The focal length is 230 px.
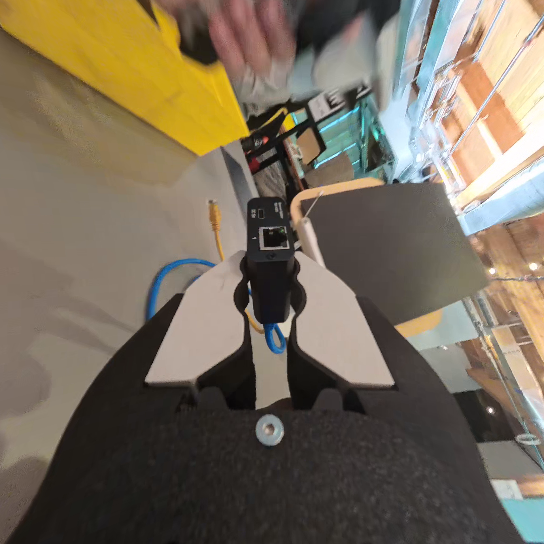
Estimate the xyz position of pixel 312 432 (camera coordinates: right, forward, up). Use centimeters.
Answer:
(0.9, 4.9, -3.4)

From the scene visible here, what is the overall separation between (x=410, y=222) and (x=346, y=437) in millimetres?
566

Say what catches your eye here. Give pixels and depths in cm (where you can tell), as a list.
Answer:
- yellow bin [123, 67]: 24.0 cm
- blue cord [167, 270]
- small black switch [269, 265]: 9.8 cm

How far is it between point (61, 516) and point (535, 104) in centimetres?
475.3

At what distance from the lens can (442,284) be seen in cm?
48.5

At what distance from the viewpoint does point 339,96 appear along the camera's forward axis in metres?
0.943

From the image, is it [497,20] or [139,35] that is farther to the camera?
[497,20]

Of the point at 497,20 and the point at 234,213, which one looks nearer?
the point at 234,213

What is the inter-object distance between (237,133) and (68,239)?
1.036ft

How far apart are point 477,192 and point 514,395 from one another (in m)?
4.183

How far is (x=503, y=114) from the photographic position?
125.78 inches

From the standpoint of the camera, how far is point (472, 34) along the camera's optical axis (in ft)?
10.685

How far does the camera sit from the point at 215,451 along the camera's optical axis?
0.046 meters

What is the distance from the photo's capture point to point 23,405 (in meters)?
0.126

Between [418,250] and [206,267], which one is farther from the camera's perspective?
[418,250]

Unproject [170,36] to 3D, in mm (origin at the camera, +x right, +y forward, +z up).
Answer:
(-161, 360, 372)

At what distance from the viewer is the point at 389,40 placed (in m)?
0.152

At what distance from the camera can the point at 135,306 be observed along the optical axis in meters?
0.207
